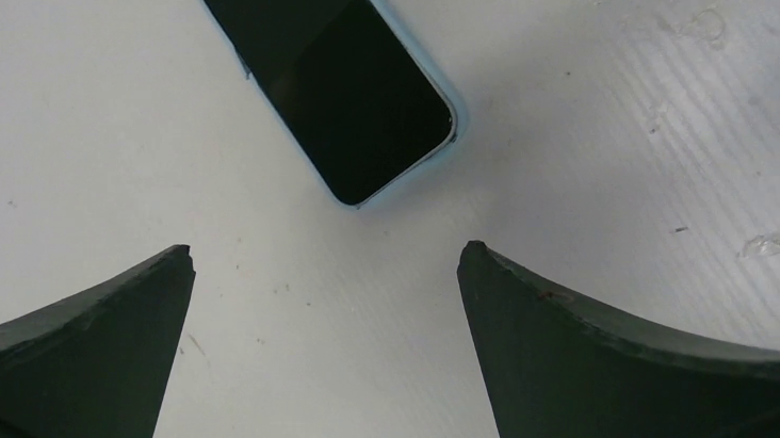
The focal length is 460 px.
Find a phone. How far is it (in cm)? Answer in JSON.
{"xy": [362, 97], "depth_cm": 21.6}
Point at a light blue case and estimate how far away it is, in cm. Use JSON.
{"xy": [451, 97], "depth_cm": 20.3}
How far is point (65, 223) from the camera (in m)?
0.363
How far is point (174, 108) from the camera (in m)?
0.285
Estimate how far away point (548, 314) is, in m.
0.089
